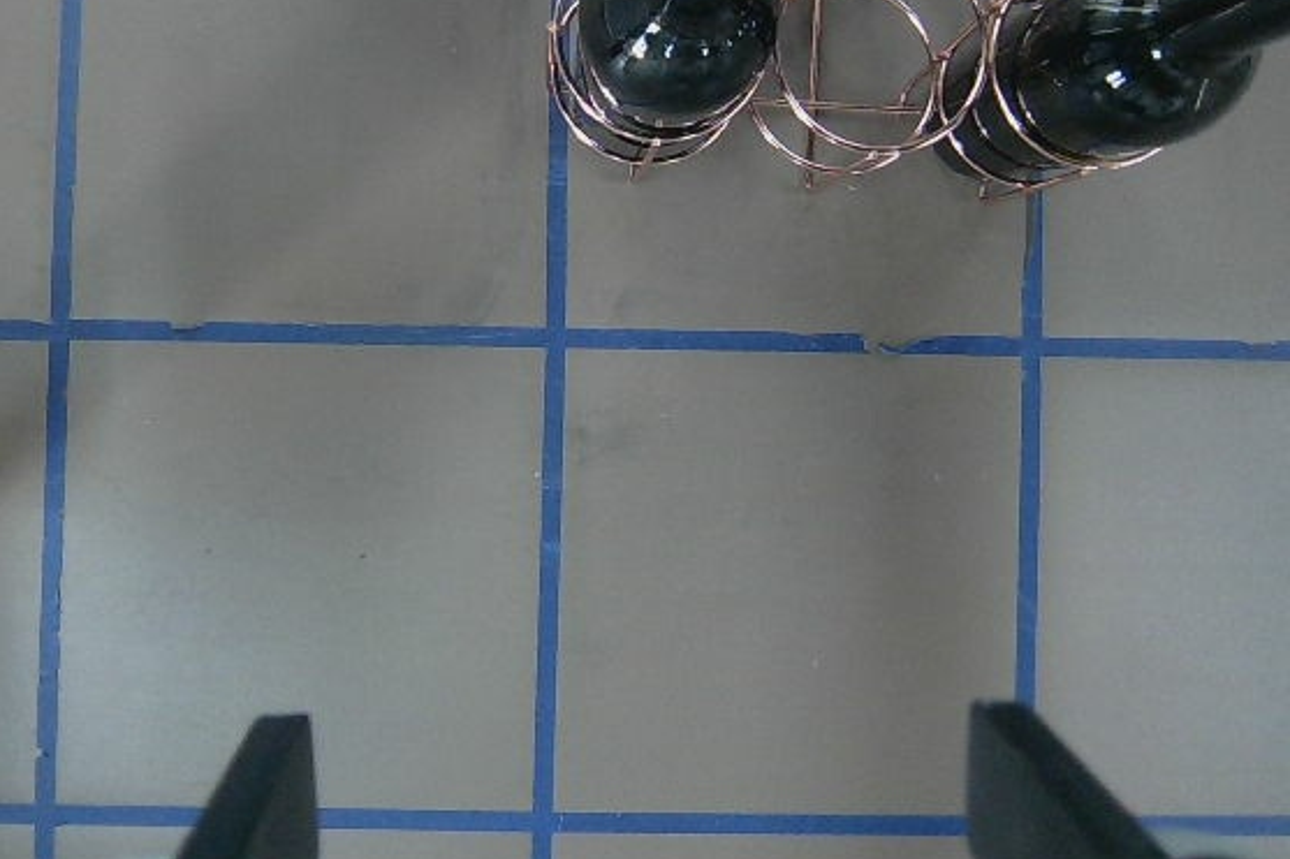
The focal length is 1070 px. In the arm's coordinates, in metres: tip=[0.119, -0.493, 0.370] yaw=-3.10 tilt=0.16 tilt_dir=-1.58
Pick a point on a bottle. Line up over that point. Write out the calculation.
Bottle: at (1129, 59)
Where the gripper would land: (577, 502)
Gap right in the image ≈ 0.185 m
Gap up in the image ≈ 0.160 m
Image right, in the arm's axes = (cos(yaw), sin(yaw)) = (cos(-3.10), sin(-3.10)) = (-0.999, -0.042)
Image up, in the arm's axes = (-sin(yaw), cos(yaw)) = (0.042, -0.999)
Move = gap right · image right + gap up · image up = 0.185 · (-0.999, -0.042) + 0.160 · (0.042, -0.999) = (-0.178, -0.168) m
New position = tip + move = (0.119, -0.493) + (-0.178, -0.168) = (-0.059, -0.661) m
Length of the move = √((-0.178)² + (-0.168)²) = 0.245 m
Lined up before moving (within 0.02 m)? 0.245 ≥ 0.02, so no
